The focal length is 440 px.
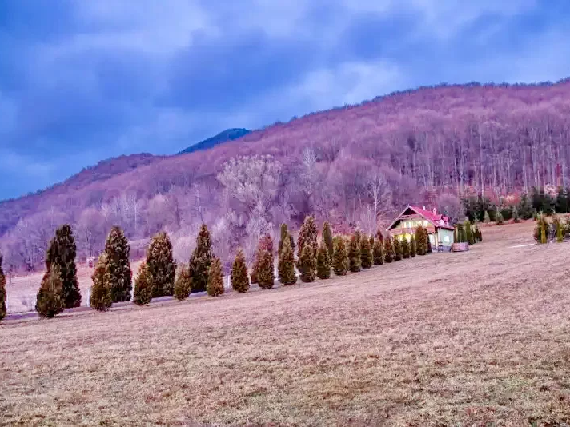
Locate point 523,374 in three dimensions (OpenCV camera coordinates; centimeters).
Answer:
(374, 254, 710)

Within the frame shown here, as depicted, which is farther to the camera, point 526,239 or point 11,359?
point 526,239

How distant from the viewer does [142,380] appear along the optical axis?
8.19 metres

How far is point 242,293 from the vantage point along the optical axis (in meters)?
25.9

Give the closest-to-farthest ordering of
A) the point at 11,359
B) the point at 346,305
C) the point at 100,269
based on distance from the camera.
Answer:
the point at 11,359 < the point at 346,305 < the point at 100,269

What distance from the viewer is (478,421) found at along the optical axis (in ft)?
18.1

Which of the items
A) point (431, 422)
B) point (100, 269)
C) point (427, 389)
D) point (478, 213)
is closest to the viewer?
point (431, 422)

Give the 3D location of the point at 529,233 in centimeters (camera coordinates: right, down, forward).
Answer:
(2543, 205, 4706)

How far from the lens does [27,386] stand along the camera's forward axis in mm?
8083

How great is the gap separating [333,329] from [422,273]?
15.5 m

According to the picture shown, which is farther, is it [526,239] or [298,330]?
[526,239]

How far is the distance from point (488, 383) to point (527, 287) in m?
10.7

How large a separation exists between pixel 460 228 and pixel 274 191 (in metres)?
31.4

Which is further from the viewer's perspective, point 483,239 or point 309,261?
point 483,239

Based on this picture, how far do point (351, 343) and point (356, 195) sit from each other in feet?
219

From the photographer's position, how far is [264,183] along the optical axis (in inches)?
2763

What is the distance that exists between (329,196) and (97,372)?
2649 inches

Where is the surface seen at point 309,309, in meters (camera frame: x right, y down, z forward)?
(0.86, 3.41, 15.71)

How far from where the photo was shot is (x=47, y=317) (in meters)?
18.6

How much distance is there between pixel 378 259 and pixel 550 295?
22297 millimetres

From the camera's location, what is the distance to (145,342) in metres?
11.6

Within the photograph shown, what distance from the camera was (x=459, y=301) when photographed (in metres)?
14.6

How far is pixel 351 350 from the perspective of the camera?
375 inches
